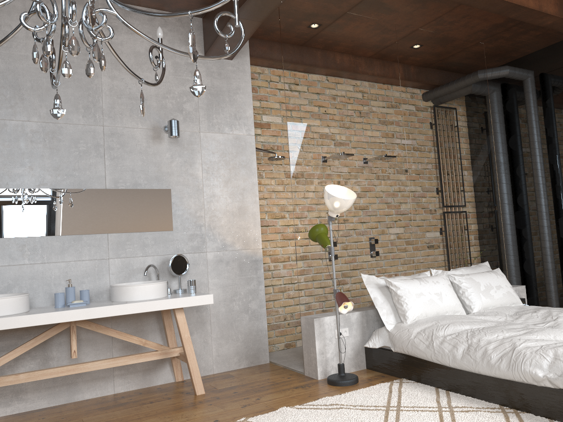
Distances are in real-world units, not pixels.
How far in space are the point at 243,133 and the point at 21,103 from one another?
194 cm

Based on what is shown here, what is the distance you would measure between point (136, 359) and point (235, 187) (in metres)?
1.79

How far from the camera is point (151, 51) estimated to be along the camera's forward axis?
2.49 metres

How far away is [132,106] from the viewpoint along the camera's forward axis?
429 cm

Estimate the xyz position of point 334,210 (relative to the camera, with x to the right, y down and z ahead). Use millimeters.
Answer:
(420, -2, 3862)

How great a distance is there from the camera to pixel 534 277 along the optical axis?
6271 mm

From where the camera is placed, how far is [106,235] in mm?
4076

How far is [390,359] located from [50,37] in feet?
10.9

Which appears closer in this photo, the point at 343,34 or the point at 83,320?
the point at 83,320

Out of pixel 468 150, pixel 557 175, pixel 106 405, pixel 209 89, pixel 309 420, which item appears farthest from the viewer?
pixel 557 175

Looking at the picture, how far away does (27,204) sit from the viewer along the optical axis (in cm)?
380

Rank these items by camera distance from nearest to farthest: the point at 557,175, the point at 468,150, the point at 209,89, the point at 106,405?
the point at 106,405 → the point at 209,89 → the point at 468,150 → the point at 557,175

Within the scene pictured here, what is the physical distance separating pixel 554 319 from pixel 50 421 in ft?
12.5

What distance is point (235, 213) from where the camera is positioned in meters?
4.68

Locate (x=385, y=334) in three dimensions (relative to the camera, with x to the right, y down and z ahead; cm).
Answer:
(87, 103, 407)

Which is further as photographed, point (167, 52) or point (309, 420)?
point (167, 52)

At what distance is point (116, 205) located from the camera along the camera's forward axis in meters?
4.14

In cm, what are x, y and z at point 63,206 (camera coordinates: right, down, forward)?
(-176, -3, 393)

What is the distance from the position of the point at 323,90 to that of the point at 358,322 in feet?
7.02

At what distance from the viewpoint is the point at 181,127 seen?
4499mm

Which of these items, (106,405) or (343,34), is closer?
(106,405)

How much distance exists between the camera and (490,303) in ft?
14.6

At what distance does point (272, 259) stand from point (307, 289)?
3.65 ft
